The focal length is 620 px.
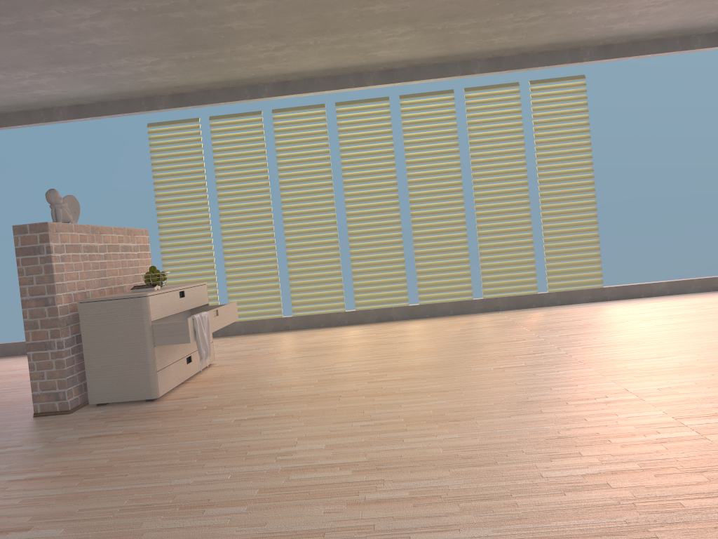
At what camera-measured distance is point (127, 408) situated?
340cm

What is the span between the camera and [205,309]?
4618mm

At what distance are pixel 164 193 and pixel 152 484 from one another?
4596mm

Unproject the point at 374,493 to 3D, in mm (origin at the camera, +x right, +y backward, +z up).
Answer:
(46, -1891, -679)

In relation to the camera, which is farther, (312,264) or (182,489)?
(312,264)

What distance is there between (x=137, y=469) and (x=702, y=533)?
1.86 metres

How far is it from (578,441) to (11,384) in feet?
13.6

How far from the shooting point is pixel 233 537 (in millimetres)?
1683

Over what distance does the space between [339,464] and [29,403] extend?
255 centimetres

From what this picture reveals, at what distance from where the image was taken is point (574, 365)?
133 inches

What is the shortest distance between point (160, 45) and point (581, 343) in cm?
381

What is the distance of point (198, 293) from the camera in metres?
4.40

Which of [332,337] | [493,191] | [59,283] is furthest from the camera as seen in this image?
[493,191]

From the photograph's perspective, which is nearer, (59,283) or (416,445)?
(416,445)

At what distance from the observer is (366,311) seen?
6209 millimetres

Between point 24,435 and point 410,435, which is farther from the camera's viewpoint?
point 24,435

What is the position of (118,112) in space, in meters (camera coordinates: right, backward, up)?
(-2.42, -6.26, 1.58)

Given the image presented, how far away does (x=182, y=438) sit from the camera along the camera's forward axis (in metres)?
2.69

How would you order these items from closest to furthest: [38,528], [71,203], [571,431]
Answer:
1. [38,528]
2. [571,431]
3. [71,203]

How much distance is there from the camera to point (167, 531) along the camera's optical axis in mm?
1761

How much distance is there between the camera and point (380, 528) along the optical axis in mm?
1646

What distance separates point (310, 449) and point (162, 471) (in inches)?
21.6

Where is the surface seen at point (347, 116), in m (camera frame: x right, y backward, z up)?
(-0.12, -6.18, 1.52)
